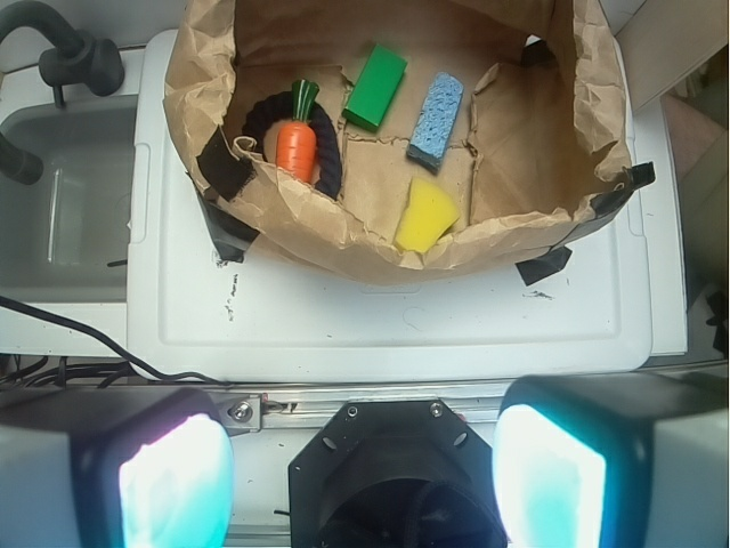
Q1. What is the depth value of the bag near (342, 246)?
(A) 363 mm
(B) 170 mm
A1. (B)

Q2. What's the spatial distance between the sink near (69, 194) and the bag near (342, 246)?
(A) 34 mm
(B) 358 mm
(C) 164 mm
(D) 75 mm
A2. (B)

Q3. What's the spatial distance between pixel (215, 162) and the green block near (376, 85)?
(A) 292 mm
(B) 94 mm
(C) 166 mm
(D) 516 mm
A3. (C)

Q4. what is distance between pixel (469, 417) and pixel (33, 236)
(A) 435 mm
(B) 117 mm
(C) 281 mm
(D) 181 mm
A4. (A)

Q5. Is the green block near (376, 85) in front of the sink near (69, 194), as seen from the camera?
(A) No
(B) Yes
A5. (B)

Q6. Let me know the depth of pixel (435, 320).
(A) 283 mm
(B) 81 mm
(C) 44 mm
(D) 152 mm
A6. (A)

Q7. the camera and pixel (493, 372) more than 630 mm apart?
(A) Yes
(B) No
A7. (B)

